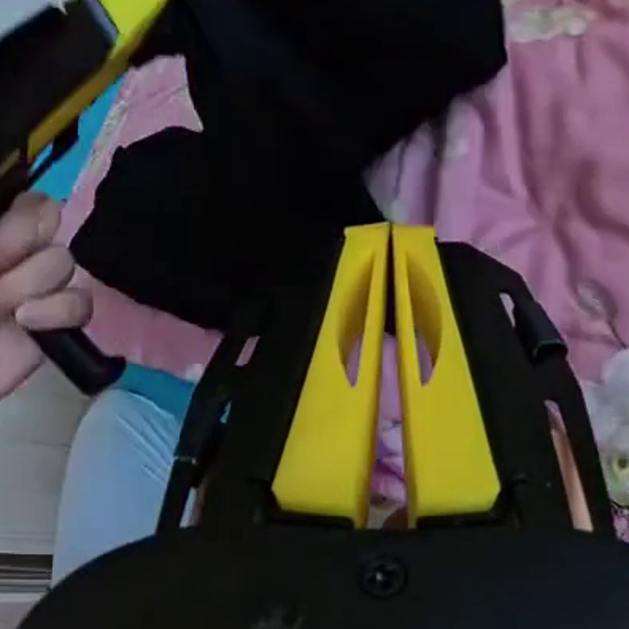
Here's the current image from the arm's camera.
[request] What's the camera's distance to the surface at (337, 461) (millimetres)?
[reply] around 70 millimeters
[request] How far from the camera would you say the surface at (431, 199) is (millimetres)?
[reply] around 289 millimeters
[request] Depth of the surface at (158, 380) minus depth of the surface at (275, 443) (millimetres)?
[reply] around 476 millimeters
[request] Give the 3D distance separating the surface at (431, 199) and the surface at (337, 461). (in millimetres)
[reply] around 253 millimeters
